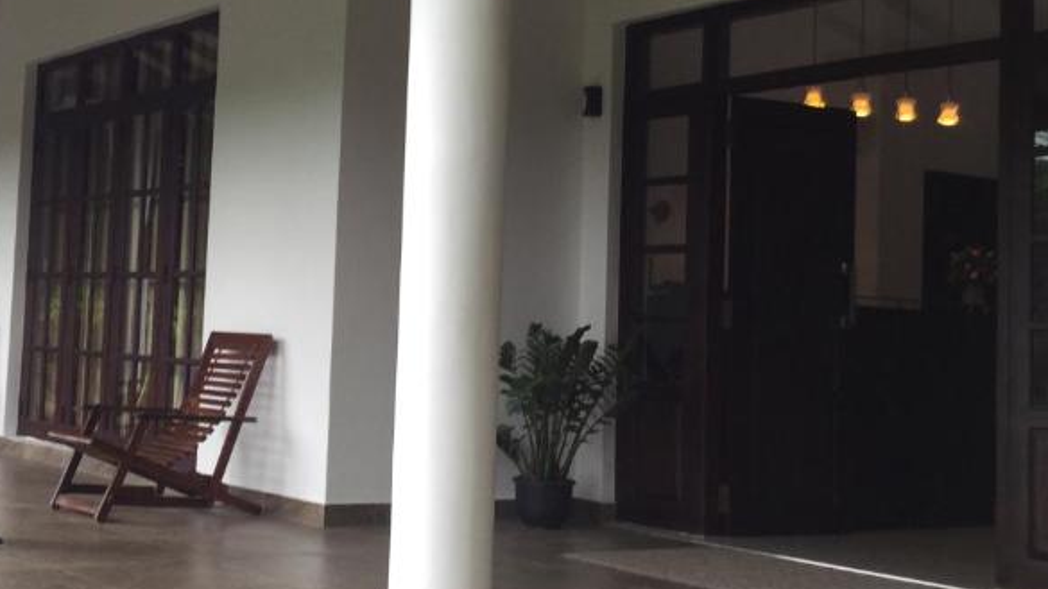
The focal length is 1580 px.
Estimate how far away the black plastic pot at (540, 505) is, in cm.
755.1
